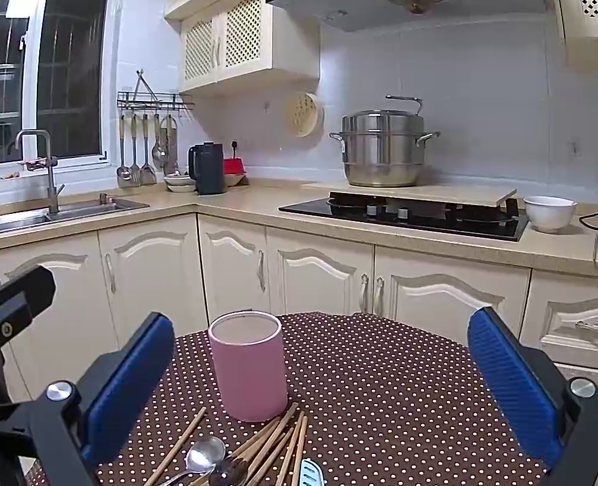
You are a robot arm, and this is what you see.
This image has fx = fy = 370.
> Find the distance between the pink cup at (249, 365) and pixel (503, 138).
1.24 m
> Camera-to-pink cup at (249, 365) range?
0.40 m
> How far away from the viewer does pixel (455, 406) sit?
0.41 m
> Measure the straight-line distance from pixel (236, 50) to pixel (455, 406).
1.66 m
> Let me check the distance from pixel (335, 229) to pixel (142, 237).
0.78 m
